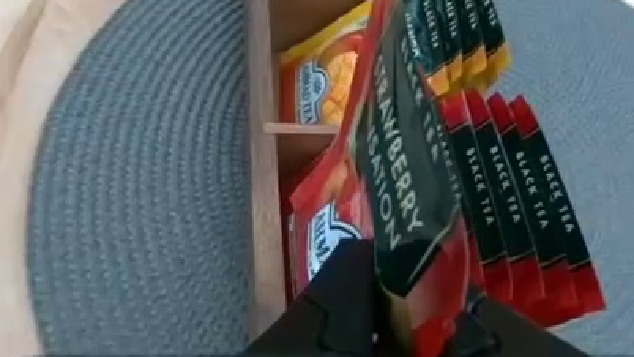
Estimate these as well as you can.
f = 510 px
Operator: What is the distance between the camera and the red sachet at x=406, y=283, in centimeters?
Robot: 8.0 cm
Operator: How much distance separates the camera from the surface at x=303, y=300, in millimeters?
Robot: 75 mm
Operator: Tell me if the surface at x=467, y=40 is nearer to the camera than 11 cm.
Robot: no
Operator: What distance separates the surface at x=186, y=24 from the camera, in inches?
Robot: 9.9 in
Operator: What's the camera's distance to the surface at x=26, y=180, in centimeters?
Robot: 19.6 cm
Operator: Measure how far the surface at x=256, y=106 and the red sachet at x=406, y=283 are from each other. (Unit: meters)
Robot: 0.107 m
